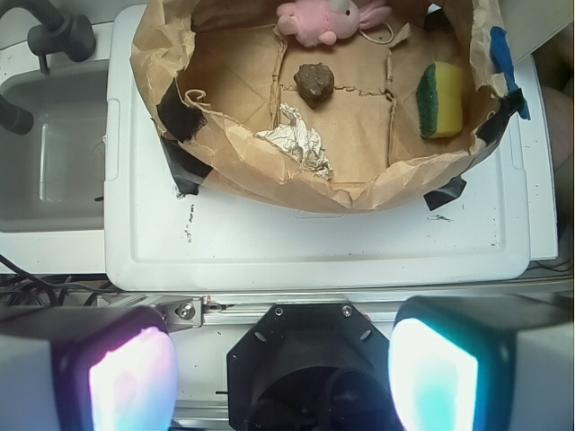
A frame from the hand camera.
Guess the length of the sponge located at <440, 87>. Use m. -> 0.063 m.
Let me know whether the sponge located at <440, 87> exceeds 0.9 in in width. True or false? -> True.
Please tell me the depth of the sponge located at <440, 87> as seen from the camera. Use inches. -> 9.6 in.
